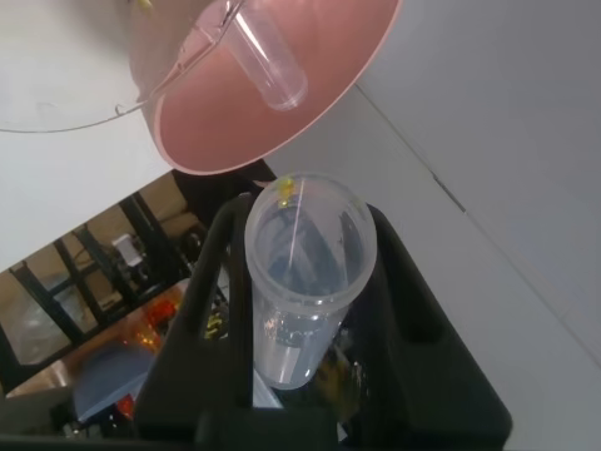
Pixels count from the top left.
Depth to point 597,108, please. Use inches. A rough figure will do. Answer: 9
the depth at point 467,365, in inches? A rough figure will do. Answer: 3
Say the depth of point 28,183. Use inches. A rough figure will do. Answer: 10
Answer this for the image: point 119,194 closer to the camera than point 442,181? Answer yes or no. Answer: yes
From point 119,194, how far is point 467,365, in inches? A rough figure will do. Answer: 13
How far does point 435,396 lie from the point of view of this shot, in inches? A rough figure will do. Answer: 3
